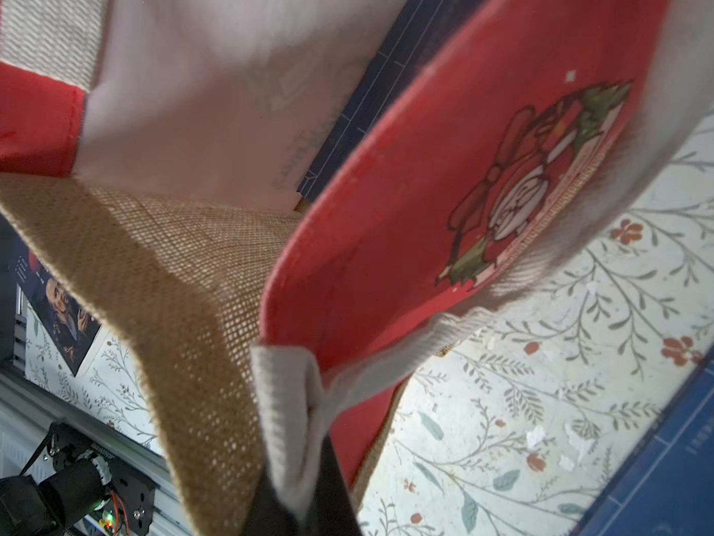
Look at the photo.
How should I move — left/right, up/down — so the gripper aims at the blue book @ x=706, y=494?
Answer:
right by 248 millimetres and down by 136 millimetres
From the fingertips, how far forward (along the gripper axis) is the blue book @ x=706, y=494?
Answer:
approximately 67 millimetres
